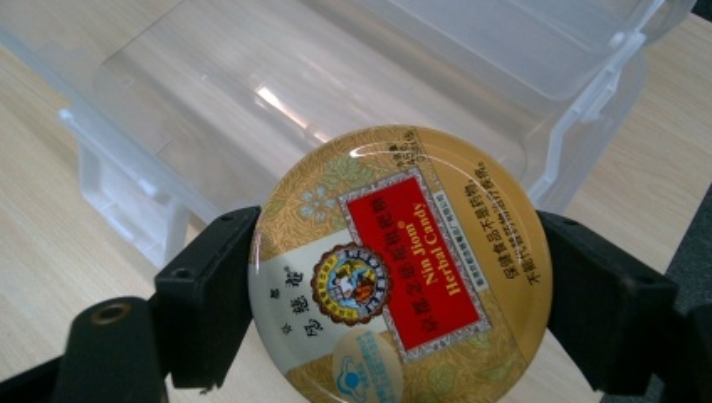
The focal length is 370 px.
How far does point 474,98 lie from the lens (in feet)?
0.911

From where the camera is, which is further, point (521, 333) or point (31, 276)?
point (31, 276)

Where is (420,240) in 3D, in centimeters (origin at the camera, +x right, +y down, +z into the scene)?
(1.3, 0.8, 7.3)

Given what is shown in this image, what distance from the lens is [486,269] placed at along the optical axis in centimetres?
7.1

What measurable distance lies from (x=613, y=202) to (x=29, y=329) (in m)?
0.387

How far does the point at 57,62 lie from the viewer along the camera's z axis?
28.9cm

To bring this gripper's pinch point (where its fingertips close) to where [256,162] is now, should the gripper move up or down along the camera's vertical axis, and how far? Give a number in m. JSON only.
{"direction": "up", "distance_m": 0.034}

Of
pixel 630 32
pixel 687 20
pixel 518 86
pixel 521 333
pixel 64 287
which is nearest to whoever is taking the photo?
pixel 521 333

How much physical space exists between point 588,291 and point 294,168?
0.063 m

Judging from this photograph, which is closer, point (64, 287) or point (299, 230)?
point (299, 230)

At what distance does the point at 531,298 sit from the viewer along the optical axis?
2.75 inches

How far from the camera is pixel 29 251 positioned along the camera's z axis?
23.7cm

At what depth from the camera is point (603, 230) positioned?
24.4 centimetres

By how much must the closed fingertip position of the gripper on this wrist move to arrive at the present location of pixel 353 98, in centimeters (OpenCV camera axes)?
(-1.0, -8.5, 16.5)

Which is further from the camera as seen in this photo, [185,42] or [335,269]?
[185,42]

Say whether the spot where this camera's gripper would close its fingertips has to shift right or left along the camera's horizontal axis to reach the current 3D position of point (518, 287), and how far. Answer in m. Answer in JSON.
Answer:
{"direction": "right", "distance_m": 0.023}

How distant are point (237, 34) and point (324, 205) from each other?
0.911 feet

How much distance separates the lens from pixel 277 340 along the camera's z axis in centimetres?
6.9

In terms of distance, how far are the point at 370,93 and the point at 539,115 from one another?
0.129m

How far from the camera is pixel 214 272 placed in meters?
0.065

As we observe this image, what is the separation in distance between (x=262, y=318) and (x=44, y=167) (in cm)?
28.0

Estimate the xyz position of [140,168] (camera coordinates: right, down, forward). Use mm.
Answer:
(-87, -13, 148)

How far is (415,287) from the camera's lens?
0.232 ft

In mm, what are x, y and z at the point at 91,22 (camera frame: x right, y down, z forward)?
(-220, -149, 302)

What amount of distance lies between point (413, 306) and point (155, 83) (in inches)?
11.54

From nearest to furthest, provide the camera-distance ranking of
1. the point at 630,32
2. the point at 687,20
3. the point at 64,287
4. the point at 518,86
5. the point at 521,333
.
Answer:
the point at 521,333 < the point at 630,32 < the point at 64,287 < the point at 518,86 < the point at 687,20

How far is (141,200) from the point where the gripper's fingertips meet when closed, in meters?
0.138
